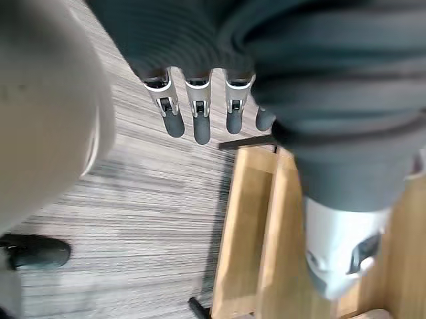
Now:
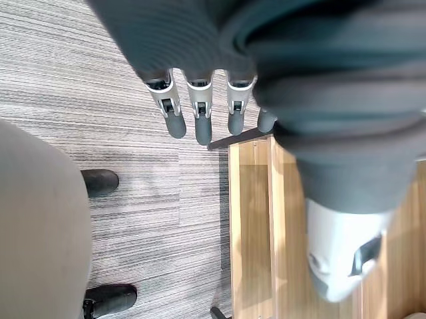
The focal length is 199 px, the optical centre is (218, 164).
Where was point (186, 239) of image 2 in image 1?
[181, 225]
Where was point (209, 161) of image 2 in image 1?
[216, 159]
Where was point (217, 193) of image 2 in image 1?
[218, 190]
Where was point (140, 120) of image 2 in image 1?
hidden
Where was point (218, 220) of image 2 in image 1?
[214, 215]
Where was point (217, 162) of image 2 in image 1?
[223, 161]
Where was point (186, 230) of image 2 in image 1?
[184, 217]
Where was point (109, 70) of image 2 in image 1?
hidden
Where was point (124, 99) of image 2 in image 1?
hidden
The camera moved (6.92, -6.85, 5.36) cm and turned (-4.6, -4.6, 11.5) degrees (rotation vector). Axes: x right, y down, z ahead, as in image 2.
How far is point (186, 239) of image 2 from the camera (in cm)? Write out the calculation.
In image 1: (181, 225)
Lens distortion: small
Corrected for the turn = (181, 225) rotated by (4.6, 4.6, -11.5) degrees = (209, 212)
Parallax in y = 212 - 239 = -27 px
Pixels from centre = 212 - 164 = 48 px
Depth = (focal length · move down - pixels from centre · move ahead) / parallax = (199 · (-6.85) - 48 · 5.36) / (-27) = (-1363.15 - 257.28) / (-27) = -1620.43 / (-27) = 60.0 cm
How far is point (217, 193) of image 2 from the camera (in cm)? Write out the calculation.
In image 1: (218, 190)
Lens distortion: small
Corrected for the turn = (218, 190) rotated by (4.6, 4.6, -11.5) degrees = (237, 172)
Parallax in y = 172 - 193 = -21 px
Pixels from centre = 172 - 164 = 8 px
Depth = (focal length · move down - pixels from centre · move ahead) / parallax = (199 · (-6.85) - 8 · 5.36) / (-21) = (-1363.15 - 42.88) / (-21) = -1406.03 / (-21) = 67.0 cm
